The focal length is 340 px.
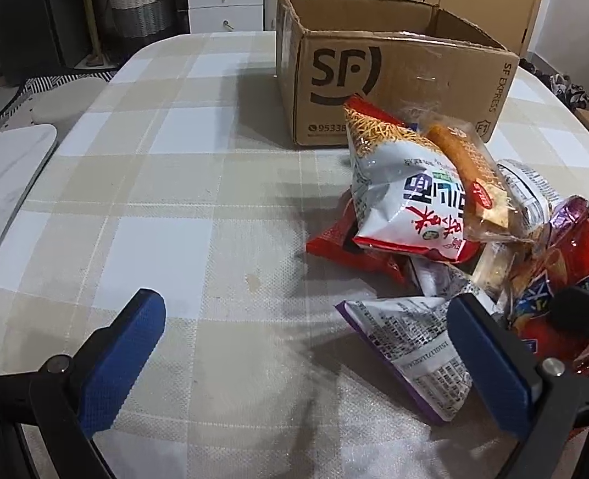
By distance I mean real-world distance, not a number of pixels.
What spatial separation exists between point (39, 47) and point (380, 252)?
2.002m

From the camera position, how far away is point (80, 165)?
0.884 ft

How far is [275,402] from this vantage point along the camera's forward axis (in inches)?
6.41

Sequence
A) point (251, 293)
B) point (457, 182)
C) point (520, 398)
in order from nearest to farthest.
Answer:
point (520, 398) < point (457, 182) < point (251, 293)

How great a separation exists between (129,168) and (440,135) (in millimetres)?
256

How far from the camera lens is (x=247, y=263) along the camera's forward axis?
0.706 ft

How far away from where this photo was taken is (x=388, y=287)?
20.6cm

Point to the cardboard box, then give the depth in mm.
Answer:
(398, 82), 236 mm

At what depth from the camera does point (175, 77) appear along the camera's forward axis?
1.229 feet

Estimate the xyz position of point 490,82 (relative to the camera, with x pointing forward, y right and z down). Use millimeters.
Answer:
(237, 172, -132)

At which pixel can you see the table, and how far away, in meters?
(183,158), 0.277 meters

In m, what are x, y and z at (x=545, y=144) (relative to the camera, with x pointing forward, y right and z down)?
(0.313, 0.300, -0.103)

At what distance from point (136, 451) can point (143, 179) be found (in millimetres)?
206

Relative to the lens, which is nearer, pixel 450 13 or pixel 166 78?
pixel 450 13

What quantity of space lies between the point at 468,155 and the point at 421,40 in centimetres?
9.4

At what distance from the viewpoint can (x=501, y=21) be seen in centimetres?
166.7

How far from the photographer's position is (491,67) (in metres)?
0.225

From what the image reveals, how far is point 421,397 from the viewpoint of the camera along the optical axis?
0.148 meters

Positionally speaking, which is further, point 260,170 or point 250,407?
point 260,170
